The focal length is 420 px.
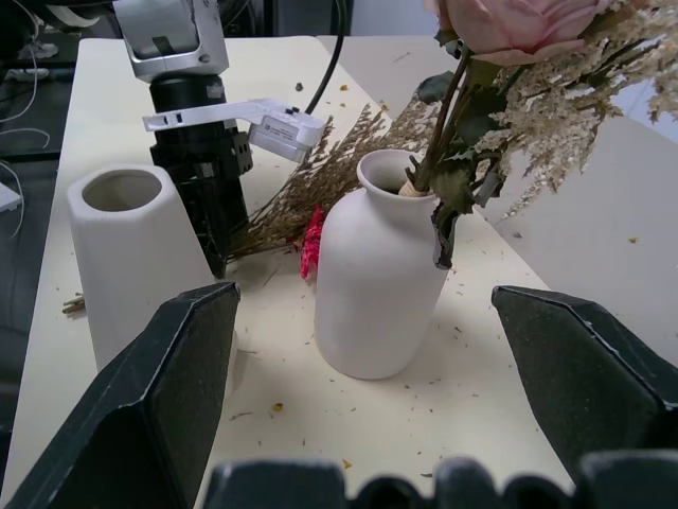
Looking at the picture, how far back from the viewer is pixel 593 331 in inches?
2.72

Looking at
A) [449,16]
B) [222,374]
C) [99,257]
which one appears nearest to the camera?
[222,374]

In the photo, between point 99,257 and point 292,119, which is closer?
point 99,257

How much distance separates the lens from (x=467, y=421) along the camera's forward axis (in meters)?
0.260

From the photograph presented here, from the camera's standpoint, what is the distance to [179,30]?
24.0 centimetres

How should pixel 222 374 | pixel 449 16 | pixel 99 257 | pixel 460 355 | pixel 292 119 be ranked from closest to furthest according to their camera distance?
pixel 222 374, pixel 449 16, pixel 99 257, pixel 292 119, pixel 460 355

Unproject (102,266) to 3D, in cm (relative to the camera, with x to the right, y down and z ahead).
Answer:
(-9.2, 0.6, 16.6)

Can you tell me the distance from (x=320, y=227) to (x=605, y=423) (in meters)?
0.249

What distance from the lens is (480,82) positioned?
5.51 inches

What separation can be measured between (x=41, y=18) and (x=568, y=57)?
32.1 centimetres

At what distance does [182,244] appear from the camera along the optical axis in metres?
0.180

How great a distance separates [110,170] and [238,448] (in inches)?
6.33

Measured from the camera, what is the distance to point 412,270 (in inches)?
8.23

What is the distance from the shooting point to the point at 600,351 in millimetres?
67

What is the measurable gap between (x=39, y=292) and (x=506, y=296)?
0.320m

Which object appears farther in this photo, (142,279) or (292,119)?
(292,119)

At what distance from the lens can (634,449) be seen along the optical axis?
6.0cm

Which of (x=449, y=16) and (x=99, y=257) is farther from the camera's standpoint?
(x=99, y=257)

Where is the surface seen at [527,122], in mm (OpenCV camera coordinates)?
(62, -42, 134)

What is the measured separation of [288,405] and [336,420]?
0.030 metres

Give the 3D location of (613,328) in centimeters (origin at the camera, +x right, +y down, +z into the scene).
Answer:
(4.7, 1.3, 6.9)

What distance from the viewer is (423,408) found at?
263 millimetres

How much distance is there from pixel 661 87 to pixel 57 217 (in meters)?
0.407
